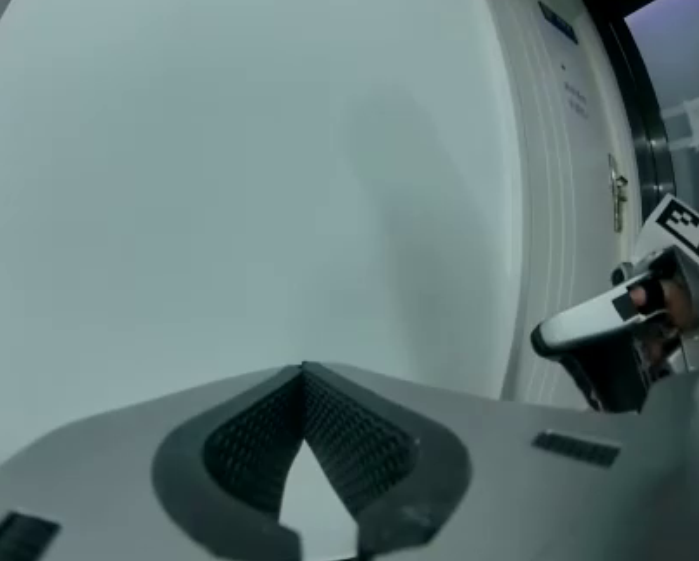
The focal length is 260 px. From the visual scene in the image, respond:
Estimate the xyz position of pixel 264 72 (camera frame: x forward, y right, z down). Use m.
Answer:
(0.363, -0.144, -0.376)

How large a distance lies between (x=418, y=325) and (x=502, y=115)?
57.2 cm

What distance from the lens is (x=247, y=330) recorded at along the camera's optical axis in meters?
0.408

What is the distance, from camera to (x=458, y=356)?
566mm

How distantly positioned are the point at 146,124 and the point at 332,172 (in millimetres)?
343

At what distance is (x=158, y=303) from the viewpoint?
14.11 inches

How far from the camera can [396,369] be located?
0.510 m

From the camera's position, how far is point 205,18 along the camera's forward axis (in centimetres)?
30.3

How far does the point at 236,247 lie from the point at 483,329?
1.782ft

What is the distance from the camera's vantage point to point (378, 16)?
1.394 ft

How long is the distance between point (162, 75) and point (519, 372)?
1.058 metres

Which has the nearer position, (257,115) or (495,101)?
(257,115)

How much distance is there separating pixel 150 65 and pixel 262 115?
0.251m

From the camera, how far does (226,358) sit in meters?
0.402

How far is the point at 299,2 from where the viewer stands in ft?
1.183

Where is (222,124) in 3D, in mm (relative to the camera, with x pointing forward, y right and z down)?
(354, -209, -261)

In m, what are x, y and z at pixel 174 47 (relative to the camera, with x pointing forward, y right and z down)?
(0.295, -0.315, -0.428)

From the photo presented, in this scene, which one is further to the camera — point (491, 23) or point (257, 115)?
point (491, 23)

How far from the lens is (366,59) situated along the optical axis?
0.425 metres

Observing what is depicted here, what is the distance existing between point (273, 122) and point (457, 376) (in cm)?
63.7

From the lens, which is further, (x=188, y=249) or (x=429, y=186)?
(x=429, y=186)
